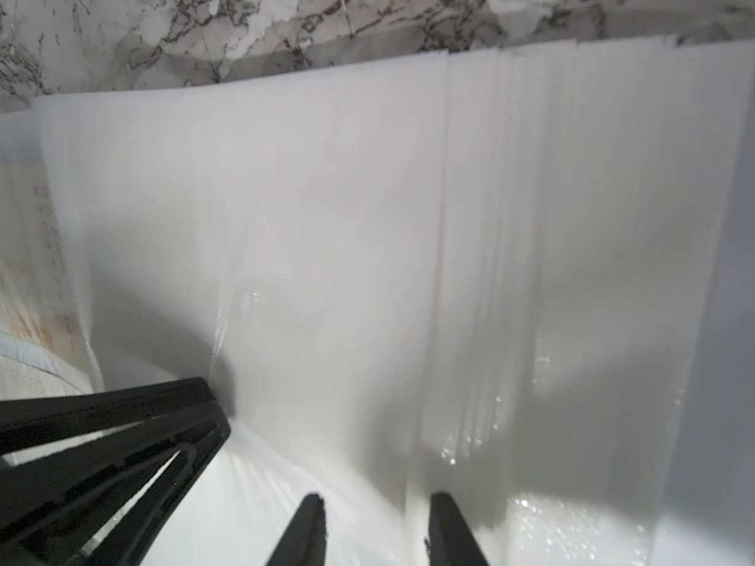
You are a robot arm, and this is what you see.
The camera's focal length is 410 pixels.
how far ahead of the gripper tips is the cream card at pixel (13,262) along its axis About 15.4 cm
Lateral offset, tool tip to the cream card at pixel (13,262)? 21.2 cm to the left
